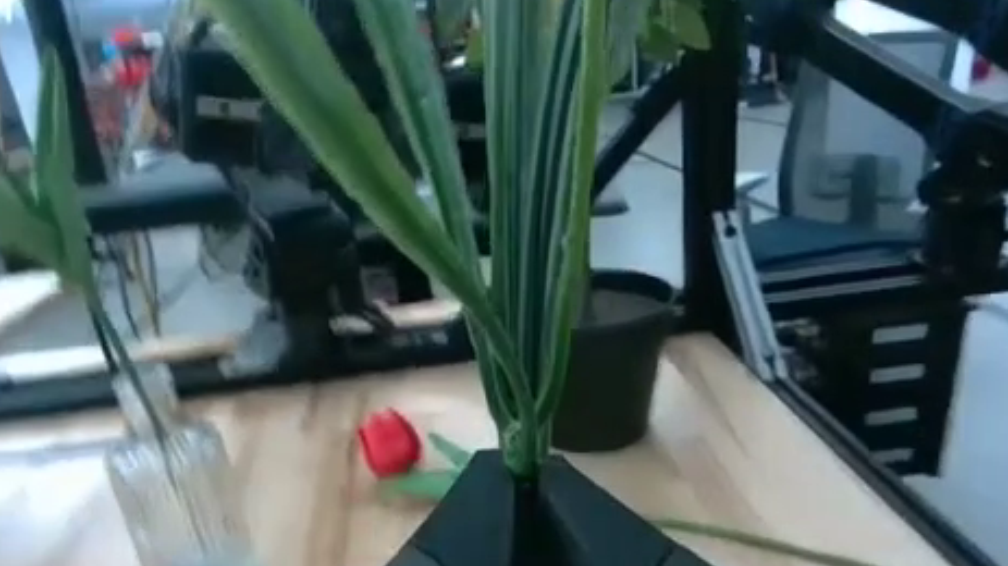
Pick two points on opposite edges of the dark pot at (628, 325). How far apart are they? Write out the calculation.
Actual size ≈ 13.2 cm
Edge pixels: (593, 452), (636, 272)
Size in pixels = √((636 − 593)² + (452 − 272)²) = 185 px
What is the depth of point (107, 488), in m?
0.52
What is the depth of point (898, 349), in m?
0.64
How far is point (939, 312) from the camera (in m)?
0.63
